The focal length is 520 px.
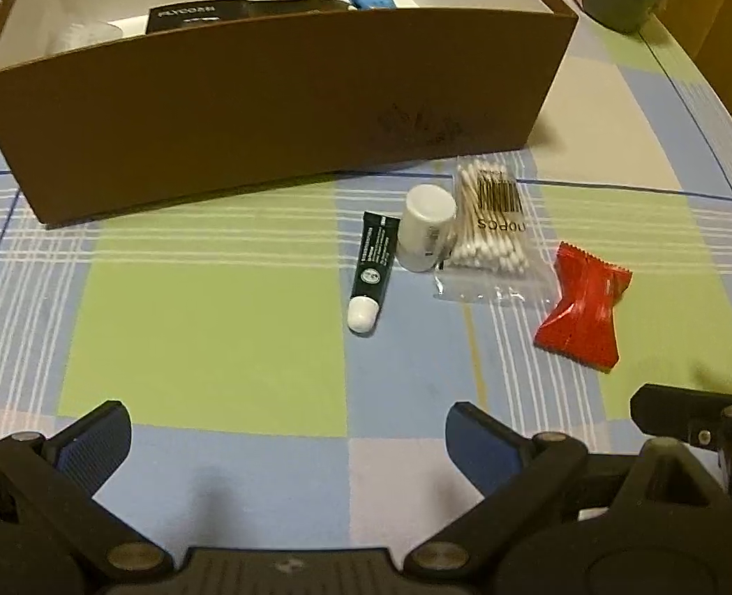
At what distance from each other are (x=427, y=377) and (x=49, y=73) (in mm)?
239

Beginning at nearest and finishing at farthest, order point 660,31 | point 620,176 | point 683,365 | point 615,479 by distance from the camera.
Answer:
1. point 615,479
2. point 683,365
3. point 620,176
4. point 660,31

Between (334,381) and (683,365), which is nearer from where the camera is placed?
(334,381)

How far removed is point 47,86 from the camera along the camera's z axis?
0.649ft

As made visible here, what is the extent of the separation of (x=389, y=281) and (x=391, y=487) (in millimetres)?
114

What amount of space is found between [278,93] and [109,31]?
0.20 m

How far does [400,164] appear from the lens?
34.1 centimetres

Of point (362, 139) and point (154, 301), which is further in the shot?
point (362, 139)

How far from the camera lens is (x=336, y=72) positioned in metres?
0.25

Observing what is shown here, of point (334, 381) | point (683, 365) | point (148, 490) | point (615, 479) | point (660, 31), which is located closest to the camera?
point (615, 479)

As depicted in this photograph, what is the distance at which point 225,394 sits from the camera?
0.24 meters

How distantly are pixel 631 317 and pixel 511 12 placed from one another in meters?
0.20

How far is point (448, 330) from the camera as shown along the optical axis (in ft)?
0.92

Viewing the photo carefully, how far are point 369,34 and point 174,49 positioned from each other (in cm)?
9.6

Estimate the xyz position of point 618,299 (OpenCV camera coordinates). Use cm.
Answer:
(16.3, 0.2, 30.7)

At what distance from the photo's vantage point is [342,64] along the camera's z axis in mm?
250

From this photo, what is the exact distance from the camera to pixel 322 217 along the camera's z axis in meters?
0.31

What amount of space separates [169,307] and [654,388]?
23.4 centimetres

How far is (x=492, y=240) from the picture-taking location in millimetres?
289

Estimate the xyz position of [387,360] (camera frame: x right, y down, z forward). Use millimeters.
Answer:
(11, 32, 266)

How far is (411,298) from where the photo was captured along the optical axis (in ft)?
0.94

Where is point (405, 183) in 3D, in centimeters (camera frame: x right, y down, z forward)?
(2.6, -7.4, 33.3)

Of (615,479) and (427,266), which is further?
(427,266)
